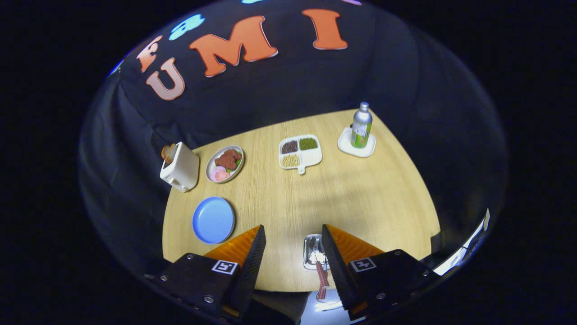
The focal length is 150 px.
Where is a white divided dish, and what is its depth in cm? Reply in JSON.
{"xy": [309, 156], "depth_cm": 51.4}
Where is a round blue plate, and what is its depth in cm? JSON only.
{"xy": [213, 217], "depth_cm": 45.4}
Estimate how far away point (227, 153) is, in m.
0.627
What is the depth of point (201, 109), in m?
0.661
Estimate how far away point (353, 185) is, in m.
0.411
